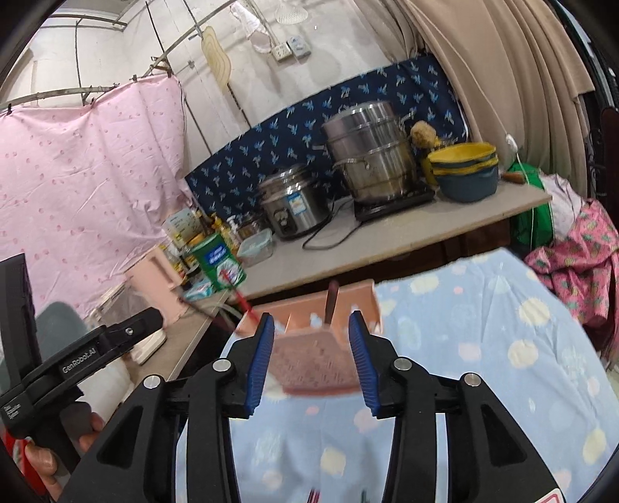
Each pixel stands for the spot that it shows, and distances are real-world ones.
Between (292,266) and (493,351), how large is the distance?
0.597 metres

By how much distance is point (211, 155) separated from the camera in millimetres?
1093

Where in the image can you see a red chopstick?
(240,297)

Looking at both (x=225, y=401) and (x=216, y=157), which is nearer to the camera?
(x=225, y=401)

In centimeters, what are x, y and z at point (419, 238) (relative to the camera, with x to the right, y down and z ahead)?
(27.0, -5.3, 55.5)

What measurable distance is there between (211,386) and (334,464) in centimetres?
26.3

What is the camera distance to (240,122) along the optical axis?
1.085 m

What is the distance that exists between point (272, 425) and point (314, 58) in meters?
1.376

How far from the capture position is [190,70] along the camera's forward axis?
92.7 cm

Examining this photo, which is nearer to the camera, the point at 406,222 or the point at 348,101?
the point at 406,222

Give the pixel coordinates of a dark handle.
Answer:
[331, 306]

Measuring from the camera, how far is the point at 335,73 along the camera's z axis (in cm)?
90.7

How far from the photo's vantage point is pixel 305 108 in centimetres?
92.0

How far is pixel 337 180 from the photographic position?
108.5 cm

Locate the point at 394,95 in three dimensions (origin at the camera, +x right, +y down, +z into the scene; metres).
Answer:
(0.367, -0.727, 0.833)

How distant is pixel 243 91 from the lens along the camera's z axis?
100.0 cm

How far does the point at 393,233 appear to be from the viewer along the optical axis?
63.4 cm

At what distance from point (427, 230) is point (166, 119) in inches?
52.71

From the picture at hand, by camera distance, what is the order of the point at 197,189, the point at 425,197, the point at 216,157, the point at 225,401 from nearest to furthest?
the point at 225,401 → the point at 425,197 → the point at 216,157 → the point at 197,189
